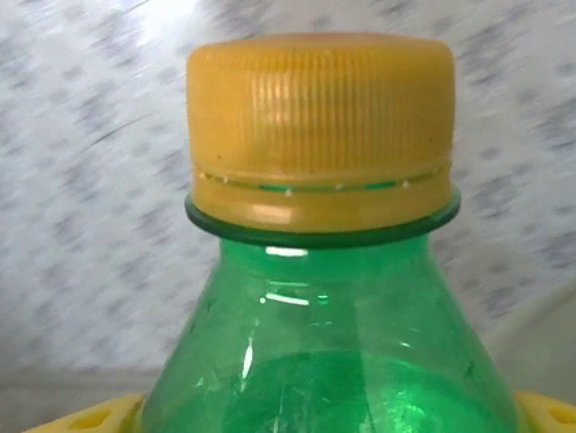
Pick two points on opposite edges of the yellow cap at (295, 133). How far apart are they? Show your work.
Real size ≈ 3.8 cm
Endpoints: (190, 133), (451, 133)
Apparent size = 451 − 190 = 261 px
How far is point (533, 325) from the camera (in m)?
0.284
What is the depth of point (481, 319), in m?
0.557
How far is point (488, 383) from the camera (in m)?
0.081
